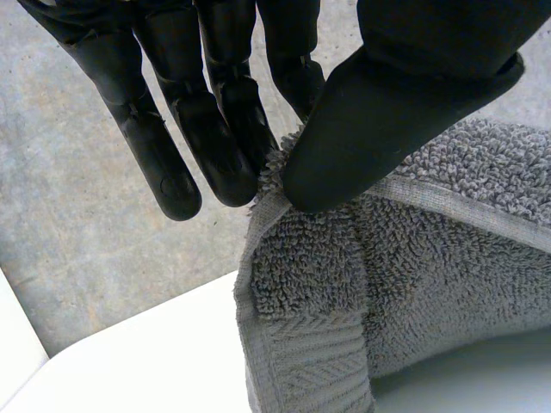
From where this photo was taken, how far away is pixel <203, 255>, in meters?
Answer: 0.638 m
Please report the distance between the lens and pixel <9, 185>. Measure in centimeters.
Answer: 56.7 cm
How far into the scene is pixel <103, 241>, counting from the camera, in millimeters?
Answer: 602 mm
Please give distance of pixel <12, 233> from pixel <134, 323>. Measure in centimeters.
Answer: 25.8 cm
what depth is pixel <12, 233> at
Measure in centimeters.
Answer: 57.3 cm
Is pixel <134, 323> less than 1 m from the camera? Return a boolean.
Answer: True
